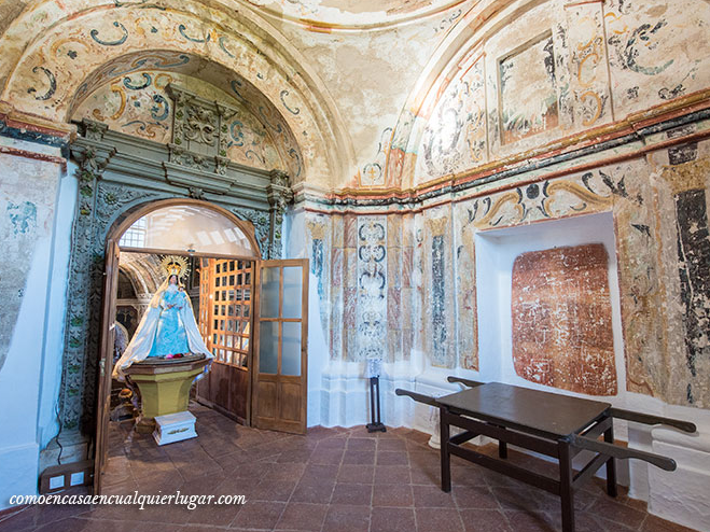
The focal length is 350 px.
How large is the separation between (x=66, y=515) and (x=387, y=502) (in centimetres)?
275

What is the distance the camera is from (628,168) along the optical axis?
3328mm

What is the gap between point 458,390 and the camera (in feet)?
14.9

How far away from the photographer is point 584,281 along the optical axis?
13.1 feet

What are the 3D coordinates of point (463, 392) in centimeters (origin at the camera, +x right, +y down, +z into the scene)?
(117, 135, 368)

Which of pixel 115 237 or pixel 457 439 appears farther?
pixel 115 237

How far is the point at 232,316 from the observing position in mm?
6143

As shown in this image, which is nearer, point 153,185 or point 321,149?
point 153,185

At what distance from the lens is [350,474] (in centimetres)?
371

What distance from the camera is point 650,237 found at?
314 cm

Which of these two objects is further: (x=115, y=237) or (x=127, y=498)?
(x=115, y=237)

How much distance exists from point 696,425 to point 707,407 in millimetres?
175

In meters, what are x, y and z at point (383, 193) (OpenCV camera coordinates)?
(0.45, -1.14, 5.47)

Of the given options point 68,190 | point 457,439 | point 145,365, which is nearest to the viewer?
point 457,439

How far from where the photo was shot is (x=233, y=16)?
4674 millimetres

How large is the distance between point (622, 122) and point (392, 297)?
345 centimetres

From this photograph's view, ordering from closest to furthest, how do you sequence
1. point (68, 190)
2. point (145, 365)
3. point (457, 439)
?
point (457, 439) < point (68, 190) < point (145, 365)

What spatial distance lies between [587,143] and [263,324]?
4.73 meters

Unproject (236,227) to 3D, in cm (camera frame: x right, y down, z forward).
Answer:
(-182, -59, 553)

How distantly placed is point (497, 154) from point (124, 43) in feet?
15.1

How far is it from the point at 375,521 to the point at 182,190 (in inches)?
175

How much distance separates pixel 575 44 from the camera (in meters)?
3.78

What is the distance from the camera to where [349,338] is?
17.5 feet
